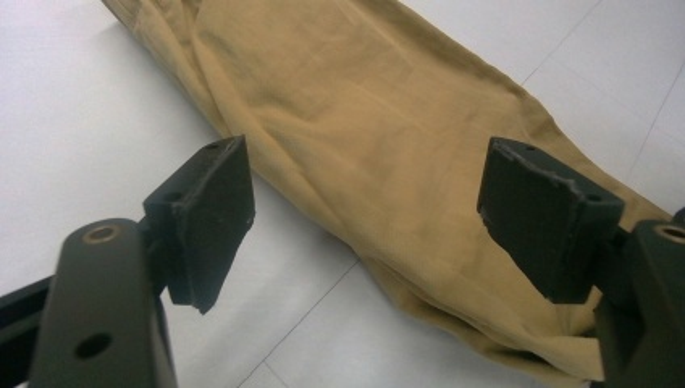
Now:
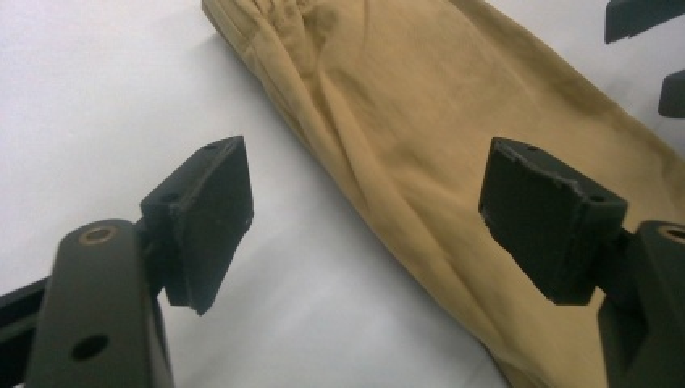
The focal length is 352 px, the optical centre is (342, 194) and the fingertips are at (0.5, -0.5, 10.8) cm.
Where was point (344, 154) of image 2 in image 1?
[212, 98]
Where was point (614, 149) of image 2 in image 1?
[478, 94]
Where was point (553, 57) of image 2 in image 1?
[417, 18]
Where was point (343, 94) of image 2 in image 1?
[213, 52]
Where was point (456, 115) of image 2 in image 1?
[318, 65]
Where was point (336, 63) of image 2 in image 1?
[205, 27]
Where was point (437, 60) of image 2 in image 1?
[299, 21]
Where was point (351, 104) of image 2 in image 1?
[219, 59]
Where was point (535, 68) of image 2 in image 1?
[404, 30]
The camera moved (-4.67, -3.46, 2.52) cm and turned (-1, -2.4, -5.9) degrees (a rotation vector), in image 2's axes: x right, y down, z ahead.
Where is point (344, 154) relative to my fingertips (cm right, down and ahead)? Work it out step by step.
In image 1: (212, 98)
Lens distortion: small
With the camera's turn undone = (212, 98) rotated by (1, 2.4, 5.9) degrees = (239, 81)
Parallax in x = 239 − 344 = -105 px
Pixels from centre = 239 − 342 = -103 px
Depth = (focal length × move right − pixels from centre × move ahead) / parallax = (352 × (-4.67) − (-103) × 2.52) / (-105) = (-1643.84 − (-259.56)) / (-105) = -1384.28 / (-105) = 13.2 cm
Right of the camera = (x − centre x) × depth / focal length = (344 − 342) × 13.2 / 352 = 0.1 cm
Down from the camera = (y − centre y) × depth / focal length = (154 − 194) × 13.2 / 352 = -1.5 cm
From the fingertips = (right, down, depth) − fingertips = (0.1, -1.5, 13.2) − (0.5, -0.5, 10.8) = (-0.4, -1.0, 2.4) cm
Is that point where the fingertips would close? no
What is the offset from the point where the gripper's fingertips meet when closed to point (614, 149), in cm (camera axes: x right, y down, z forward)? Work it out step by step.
In image 1: (478, 94)
Lens distortion: small
With the camera's turn undone = (478, 94) rotated by (1, 2.4, 5.9) degrees = (506, 101)
Parallax in x = 506 − 614 = -108 px
Pixels from centre = 506 − 342 = 164 px
Depth = (focal length × move right − pixels from centre × move ahead) / parallax = (352 × (-4.67) − 164 × 2.52) / (-108) = (-1643.84 − 413.28) / (-108) = -2057.12 / (-108) = 19.0 cm
Right of the camera ≈ 14.9 cm
Down from the camera ≈ -2.4 cm
From the fingertips = (right, down, depth) − fingertips = (14.9, -2.4, 19.0) − (0.5, -0.5, 10.8) = (14.4, -1.9, 8.2) cm
Is that point where the fingertips would close? no
